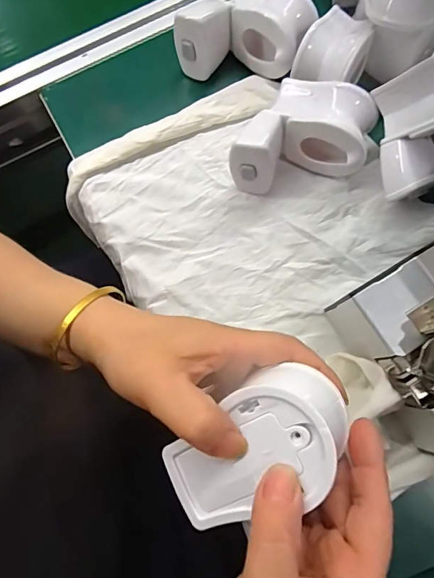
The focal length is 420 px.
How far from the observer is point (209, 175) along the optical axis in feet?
1.28

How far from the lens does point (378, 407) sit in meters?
0.29

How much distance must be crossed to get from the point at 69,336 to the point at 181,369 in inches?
3.16

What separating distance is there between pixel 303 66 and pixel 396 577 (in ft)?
1.35

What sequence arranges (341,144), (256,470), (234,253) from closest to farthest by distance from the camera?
1. (256,470)
2. (341,144)
3. (234,253)

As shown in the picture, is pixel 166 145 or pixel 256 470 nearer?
pixel 256 470

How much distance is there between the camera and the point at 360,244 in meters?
0.37

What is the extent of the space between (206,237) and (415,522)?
280 mm

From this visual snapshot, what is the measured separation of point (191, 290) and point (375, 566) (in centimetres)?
22.4

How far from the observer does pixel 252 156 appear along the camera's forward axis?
0.34 meters

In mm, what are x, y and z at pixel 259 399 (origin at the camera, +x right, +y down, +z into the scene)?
(21, 55, 220)

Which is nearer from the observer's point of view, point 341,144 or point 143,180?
point 341,144

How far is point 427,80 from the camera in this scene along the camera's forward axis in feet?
0.99

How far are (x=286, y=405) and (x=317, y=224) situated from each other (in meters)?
0.21

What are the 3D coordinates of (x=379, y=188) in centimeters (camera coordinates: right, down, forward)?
(14.9, -9.4, 38.1)

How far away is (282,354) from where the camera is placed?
0.26 metres

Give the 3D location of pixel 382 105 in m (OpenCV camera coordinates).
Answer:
(0.138, -0.154, 0.340)

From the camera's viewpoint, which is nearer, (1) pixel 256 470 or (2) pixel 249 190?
(1) pixel 256 470

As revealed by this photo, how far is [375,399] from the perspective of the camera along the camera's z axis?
29.4cm

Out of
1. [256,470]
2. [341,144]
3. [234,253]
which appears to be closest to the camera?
[256,470]

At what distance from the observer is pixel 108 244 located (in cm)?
38.3

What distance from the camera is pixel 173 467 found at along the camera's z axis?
0.777 ft

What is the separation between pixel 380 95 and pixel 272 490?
0.998 feet
